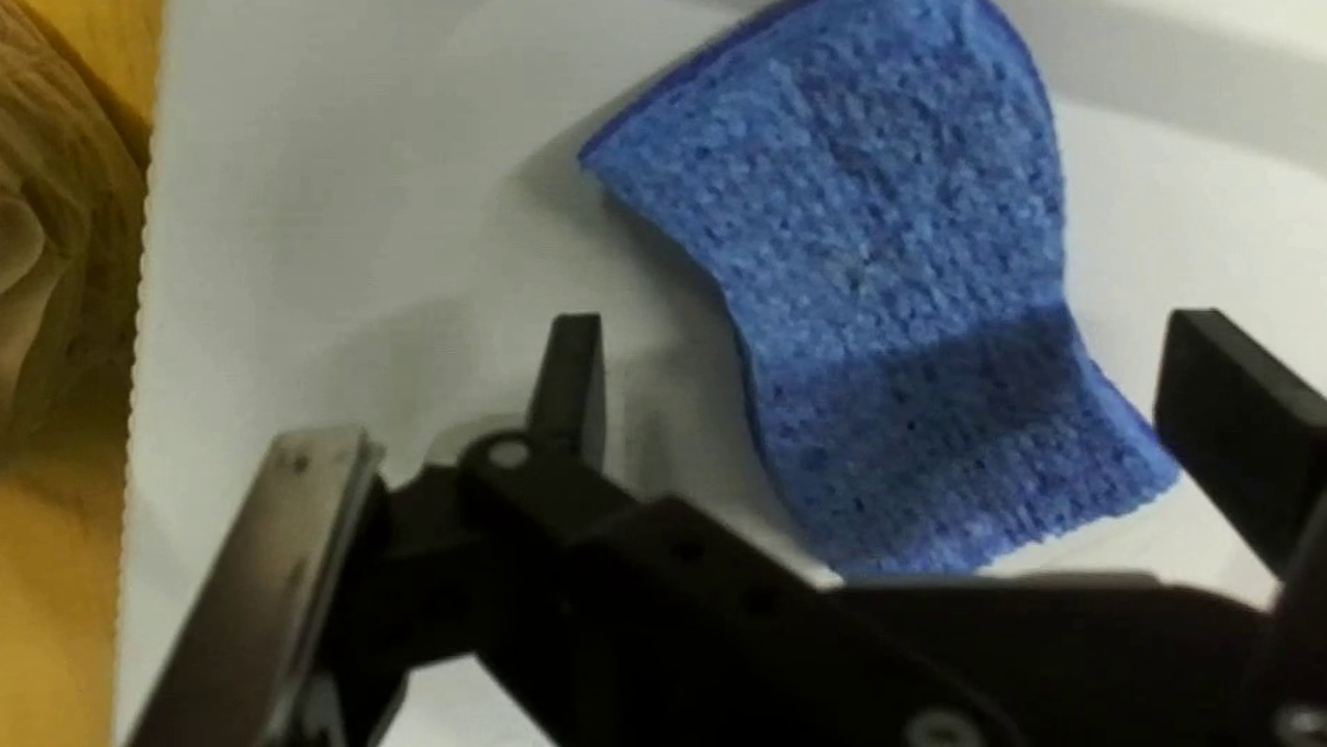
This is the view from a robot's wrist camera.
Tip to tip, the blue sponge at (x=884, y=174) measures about 10.8 centimeters.
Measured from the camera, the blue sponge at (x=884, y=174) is 16.5 centimeters away.
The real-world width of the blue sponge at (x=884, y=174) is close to 6.2 centimeters.
